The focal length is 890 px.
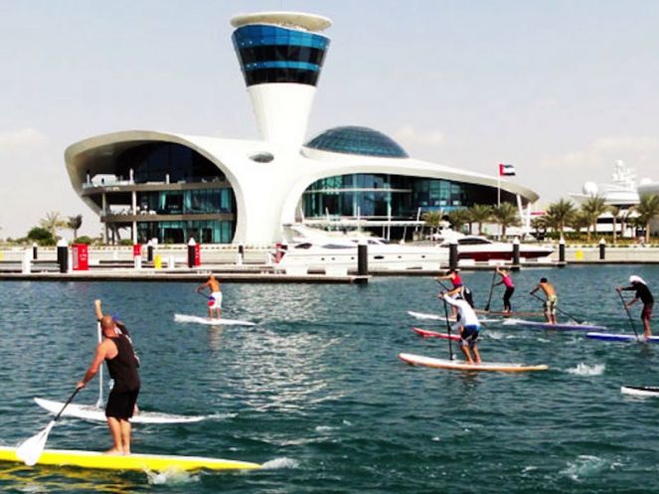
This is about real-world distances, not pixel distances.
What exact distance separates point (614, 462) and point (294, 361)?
43.6 ft

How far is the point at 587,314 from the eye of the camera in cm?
4226

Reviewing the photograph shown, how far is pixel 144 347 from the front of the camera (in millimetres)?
31274

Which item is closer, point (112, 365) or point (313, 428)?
point (112, 365)

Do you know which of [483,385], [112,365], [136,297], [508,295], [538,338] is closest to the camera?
[112,365]

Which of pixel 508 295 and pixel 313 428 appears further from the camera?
pixel 508 295

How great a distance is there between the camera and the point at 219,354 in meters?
29.5

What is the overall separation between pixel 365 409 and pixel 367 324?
17073 millimetres

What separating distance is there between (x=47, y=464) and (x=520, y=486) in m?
8.41

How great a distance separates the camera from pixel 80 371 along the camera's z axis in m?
25.9

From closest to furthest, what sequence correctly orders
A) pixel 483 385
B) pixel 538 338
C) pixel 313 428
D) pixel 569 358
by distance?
1. pixel 313 428
2. pixel 483 385
3. pixel 569 358
4. pixel 538 338

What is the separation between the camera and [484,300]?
5131cm

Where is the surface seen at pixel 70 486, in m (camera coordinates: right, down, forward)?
(-4.42, 4.08, 15.07)

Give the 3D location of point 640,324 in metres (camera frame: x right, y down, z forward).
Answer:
(12.79, 3.19, 37.12)

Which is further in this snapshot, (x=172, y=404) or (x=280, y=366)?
(x=280, y=366)

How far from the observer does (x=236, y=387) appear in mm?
23448

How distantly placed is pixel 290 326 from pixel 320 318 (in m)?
3.31

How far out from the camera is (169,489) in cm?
1496

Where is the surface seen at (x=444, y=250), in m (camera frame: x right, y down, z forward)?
(10.21, 0.36, 79.43)

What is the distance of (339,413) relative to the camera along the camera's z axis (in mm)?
20174

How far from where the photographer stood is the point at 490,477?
15363 millimetres

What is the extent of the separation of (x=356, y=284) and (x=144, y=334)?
3056 centimetres

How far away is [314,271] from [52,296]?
24822mm
